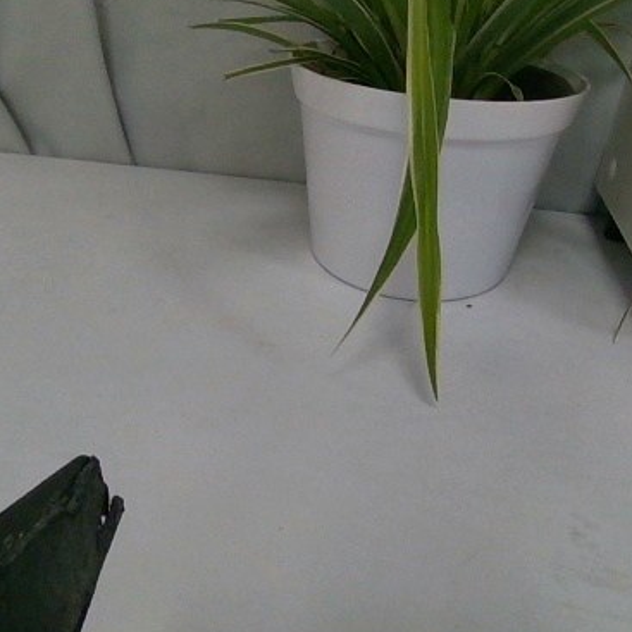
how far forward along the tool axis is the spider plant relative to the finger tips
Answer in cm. 27.1
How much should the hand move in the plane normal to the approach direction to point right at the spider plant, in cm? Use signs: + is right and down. 4.8, -4.4
